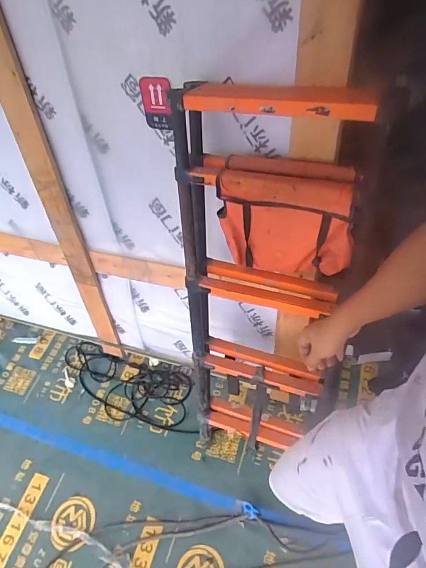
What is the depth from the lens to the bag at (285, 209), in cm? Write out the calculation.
Edges: (217, 214), (351, 214)
Real span across the line of sight ≈ 31.6 cm
Span in the image = 351 - 217 = 134 px
Focal length ≈ 390 px
Distance from the camera = focal length × real span / span in the image = 390 × 31.6 / 134 = 92.0 cm
